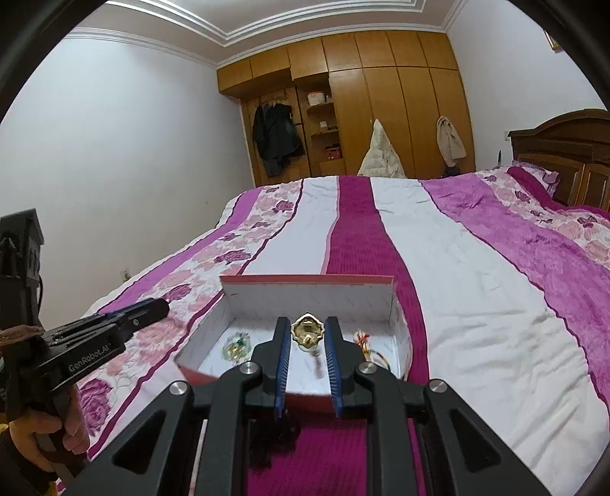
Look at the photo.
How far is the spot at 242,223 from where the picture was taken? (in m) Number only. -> 1.085
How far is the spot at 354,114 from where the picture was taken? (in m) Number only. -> 2.131
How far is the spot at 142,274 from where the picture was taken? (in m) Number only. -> 0.687
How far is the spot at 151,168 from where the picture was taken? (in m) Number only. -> 1.544
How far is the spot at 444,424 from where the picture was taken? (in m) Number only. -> 0.045
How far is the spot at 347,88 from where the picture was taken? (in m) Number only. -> 2.007
